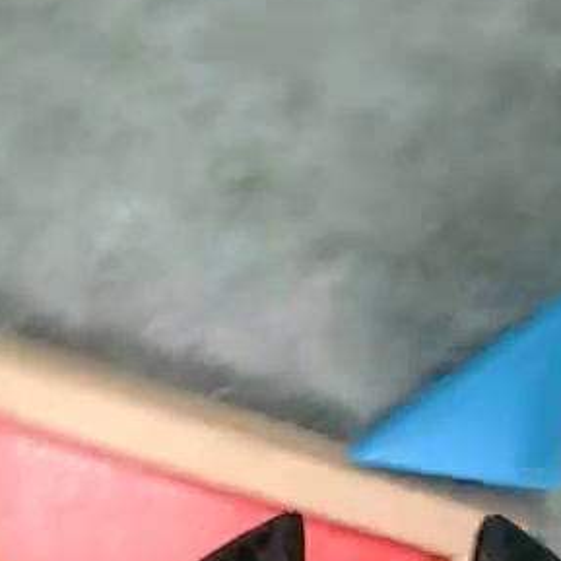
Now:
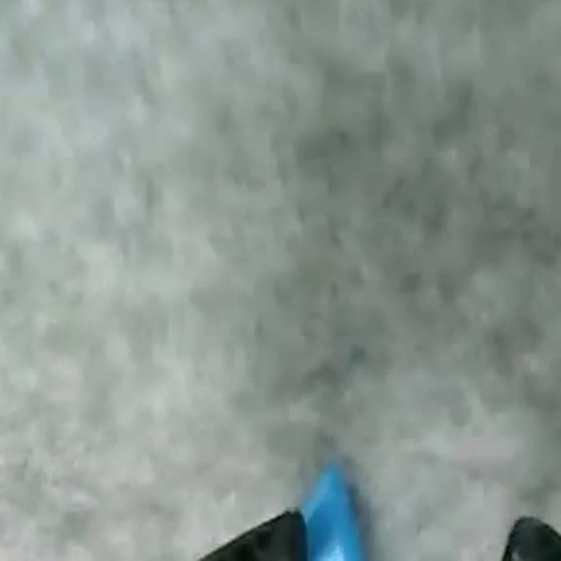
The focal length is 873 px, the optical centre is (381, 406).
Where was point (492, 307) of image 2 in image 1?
out of view
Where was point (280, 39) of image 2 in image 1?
out of view
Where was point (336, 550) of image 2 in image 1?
out of view
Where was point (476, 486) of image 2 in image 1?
out of view
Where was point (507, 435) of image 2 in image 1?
out of view
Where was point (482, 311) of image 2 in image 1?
out of view
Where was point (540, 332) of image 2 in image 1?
out of view
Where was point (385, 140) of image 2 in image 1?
out of view
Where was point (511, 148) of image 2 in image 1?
out of view
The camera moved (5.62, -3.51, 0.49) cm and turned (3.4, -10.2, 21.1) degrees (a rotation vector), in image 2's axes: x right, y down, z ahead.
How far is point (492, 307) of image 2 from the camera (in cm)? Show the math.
Match in image 1: out of view, so can't triangulate
Depth ≈ 11.9 cm
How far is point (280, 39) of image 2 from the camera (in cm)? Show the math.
Match in image 1: out of view, so can't triangulate
Depth ≈ 11.1 cm
